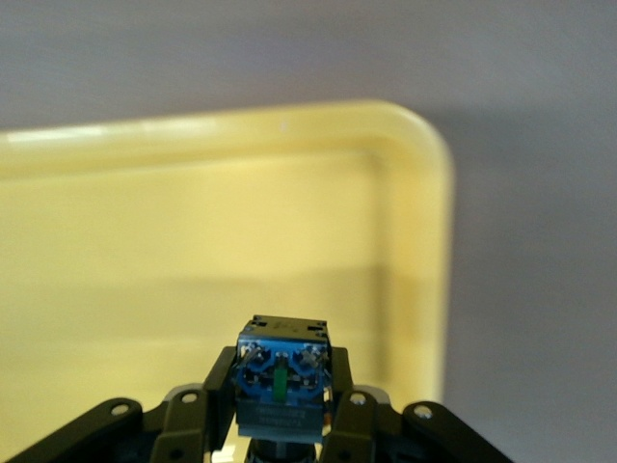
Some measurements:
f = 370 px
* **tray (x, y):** x=424, y=145
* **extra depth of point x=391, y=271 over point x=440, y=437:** 11.8 centimetres
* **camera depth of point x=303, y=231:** 21.0 centimetres
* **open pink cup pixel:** open pink cup not found
